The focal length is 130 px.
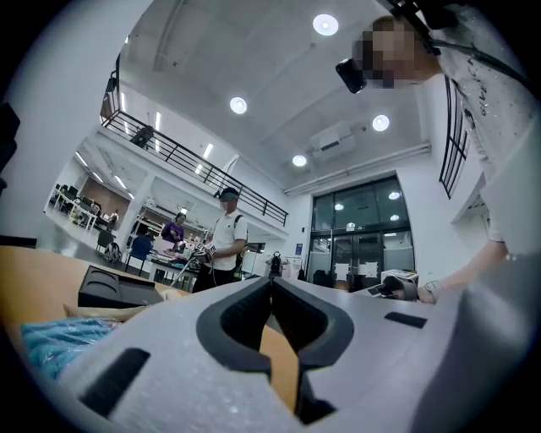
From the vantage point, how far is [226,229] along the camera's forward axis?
1.358 meters

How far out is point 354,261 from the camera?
390.9 centimetres

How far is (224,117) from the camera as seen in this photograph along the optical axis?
147.18 inches

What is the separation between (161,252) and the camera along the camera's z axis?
5.099 ft

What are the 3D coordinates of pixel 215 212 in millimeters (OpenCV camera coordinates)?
(-1938, -112, 4277)

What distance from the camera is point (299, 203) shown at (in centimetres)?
611.7

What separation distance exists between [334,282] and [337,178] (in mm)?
4130

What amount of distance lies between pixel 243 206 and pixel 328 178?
3.700m

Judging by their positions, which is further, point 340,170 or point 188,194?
point 340,170

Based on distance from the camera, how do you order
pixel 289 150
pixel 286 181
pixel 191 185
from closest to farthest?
1. pixel 191 185
2. pixel 289 150
3. pixel 286 181

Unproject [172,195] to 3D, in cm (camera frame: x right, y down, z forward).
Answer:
(-333.6, -67.7, 364.9)

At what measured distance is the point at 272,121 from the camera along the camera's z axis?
3.928 m

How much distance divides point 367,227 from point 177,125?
831.5 cm

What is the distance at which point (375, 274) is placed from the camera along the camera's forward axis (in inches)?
128.90

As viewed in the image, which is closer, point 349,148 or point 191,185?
point 191,185

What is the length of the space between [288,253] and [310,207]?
229.3 centimetres

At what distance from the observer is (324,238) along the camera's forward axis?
4.997 metres

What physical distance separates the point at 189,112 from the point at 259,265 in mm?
6633

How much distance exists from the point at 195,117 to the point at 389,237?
26.289 feet

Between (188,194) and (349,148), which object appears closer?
(188,194)

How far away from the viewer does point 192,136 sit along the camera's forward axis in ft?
14.344

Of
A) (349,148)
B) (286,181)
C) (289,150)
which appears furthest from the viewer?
(286,181)

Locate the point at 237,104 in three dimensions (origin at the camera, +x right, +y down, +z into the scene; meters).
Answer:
(-1.029, -3.369, 3.068)
